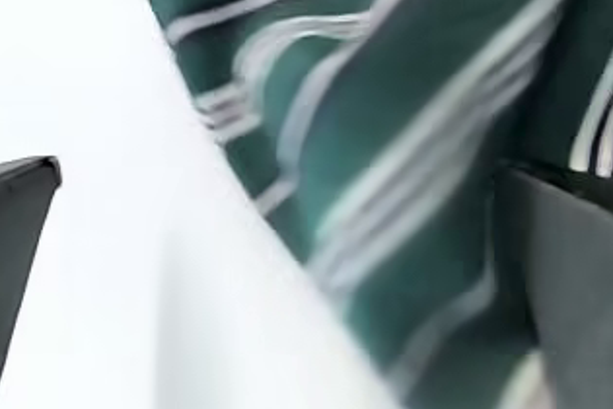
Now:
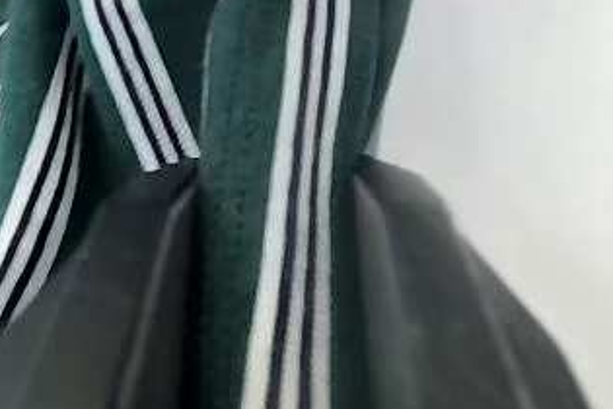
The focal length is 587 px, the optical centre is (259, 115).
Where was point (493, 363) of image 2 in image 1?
on the gripper
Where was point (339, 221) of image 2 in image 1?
moved
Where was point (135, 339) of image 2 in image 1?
on the gripper
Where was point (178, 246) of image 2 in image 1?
on the gripper
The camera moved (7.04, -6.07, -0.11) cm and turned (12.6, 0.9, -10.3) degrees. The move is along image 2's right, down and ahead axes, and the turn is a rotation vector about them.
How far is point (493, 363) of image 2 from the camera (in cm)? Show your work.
Same point in image 1: it moves with the camera, so can't triangulate
Estimated depth: about 5.9 cm
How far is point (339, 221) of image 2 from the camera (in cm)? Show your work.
Same point in image 1: it moved, so can't triangulate
Estimated depth: about 8.0 cm
